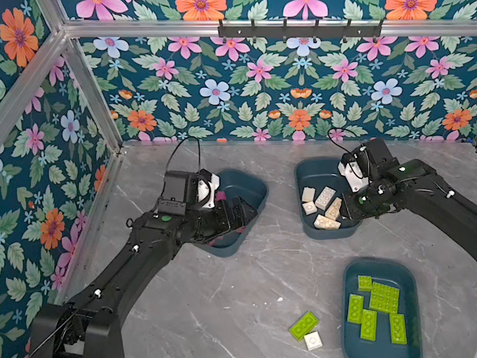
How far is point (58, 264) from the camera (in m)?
0.966
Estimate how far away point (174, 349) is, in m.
0.836
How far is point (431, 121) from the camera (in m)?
1.195
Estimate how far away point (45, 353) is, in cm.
42.9
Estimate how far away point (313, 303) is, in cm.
90.2
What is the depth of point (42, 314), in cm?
43.6
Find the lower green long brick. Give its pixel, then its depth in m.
(308, 321), 0.870 m
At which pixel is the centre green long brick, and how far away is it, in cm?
(356, 308), 88.4 cm
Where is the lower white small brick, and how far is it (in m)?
(313, 340), 0.837 m
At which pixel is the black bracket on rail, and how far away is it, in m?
(285, 32), 0.933 m
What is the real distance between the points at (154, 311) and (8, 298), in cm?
29.7
